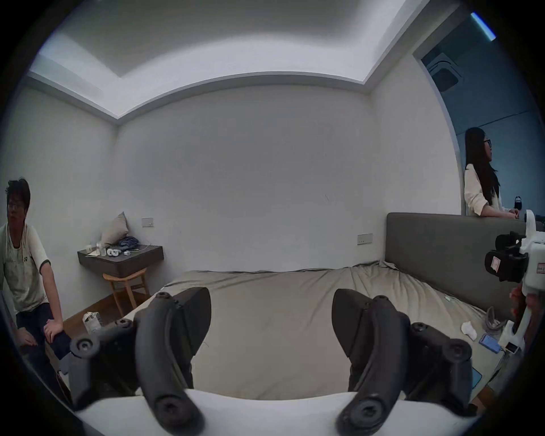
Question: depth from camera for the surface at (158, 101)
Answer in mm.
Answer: About 1183 millimetres.

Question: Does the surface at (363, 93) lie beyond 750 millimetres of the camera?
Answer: Yes.

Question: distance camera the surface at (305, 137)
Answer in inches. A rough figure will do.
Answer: About 52 inches.

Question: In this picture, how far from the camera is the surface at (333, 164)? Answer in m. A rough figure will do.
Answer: About 1.33 metres.

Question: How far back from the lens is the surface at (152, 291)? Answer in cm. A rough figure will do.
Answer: About 141 centimetres.

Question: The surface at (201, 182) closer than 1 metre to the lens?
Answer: No.

